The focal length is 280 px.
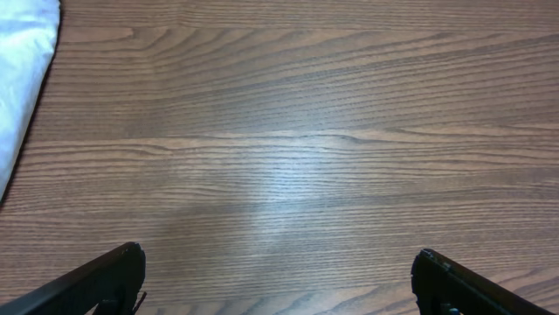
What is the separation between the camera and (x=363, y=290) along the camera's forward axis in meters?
0.284

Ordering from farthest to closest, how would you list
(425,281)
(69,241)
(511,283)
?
(511,283) → (69,241) → (425,281)

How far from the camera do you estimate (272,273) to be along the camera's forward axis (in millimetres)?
277

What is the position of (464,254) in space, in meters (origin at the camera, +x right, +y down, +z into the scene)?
(0.198, 0.103, 0.302)

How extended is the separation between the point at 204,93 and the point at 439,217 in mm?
286

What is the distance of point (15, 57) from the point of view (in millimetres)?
262

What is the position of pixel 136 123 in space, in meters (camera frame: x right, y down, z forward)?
(-0.146, -0.035, 0.287)

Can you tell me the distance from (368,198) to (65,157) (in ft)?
1.008

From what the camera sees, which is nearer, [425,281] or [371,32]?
[425,281]

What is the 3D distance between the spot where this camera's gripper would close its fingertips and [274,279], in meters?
0.200

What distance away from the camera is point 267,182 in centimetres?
29.2

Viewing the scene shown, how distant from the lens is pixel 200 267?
0.889ft

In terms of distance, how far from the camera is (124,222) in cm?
27.0

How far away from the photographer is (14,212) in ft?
0.856

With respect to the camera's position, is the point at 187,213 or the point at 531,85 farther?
the point at 531,85

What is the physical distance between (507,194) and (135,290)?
1.253 ft

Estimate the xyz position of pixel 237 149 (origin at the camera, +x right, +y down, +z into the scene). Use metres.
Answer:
(-0.045, -0.010, 0.294)

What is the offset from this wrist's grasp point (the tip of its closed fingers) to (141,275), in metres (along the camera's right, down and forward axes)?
(-0.046, 0.006, 0.000)

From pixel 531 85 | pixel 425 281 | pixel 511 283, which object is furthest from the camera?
pixel 531 85

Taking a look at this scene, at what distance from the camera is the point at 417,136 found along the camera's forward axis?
319 mm

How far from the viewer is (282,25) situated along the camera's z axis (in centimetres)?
32.4

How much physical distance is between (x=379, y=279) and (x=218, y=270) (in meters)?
0.162

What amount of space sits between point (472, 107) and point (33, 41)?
47.4 centimetres

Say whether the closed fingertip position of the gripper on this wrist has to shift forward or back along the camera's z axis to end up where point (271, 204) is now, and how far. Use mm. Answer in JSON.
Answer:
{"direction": "forward", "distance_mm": 193}

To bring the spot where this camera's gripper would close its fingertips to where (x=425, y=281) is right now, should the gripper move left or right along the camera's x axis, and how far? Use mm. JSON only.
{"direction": "right", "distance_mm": 46}

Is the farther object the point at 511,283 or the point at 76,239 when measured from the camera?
the point at 511,283

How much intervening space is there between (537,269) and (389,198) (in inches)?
7.22
